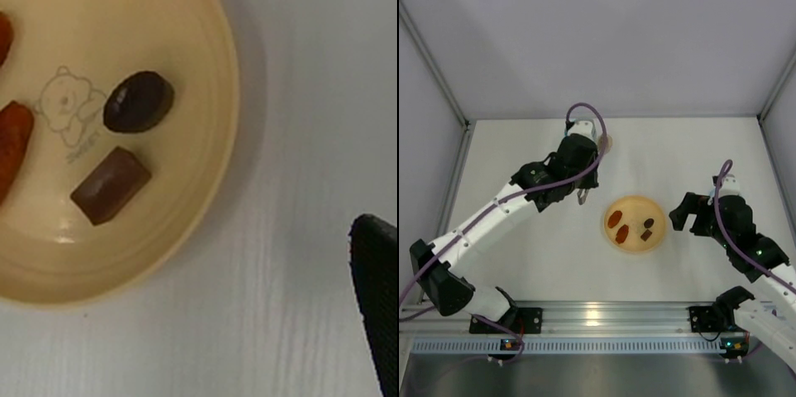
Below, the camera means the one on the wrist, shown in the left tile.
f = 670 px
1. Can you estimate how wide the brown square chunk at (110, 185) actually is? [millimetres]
22
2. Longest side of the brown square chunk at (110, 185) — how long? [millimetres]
37
